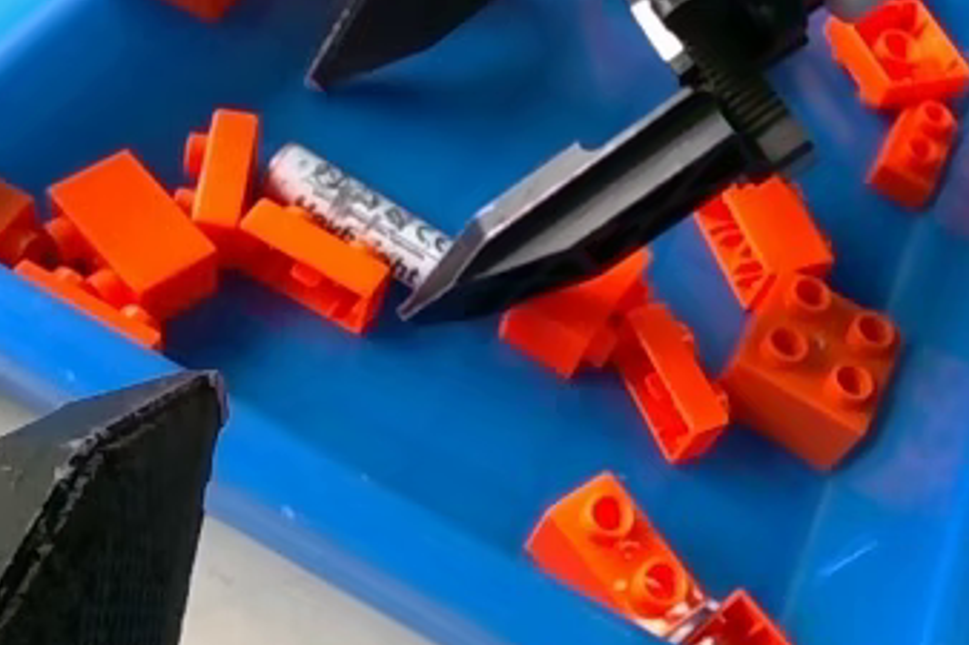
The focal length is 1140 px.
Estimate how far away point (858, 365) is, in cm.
23.1
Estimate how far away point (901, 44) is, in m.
0.301
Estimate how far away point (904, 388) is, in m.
0.228
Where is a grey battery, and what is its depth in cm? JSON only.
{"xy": [302, 179], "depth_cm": 22.7}
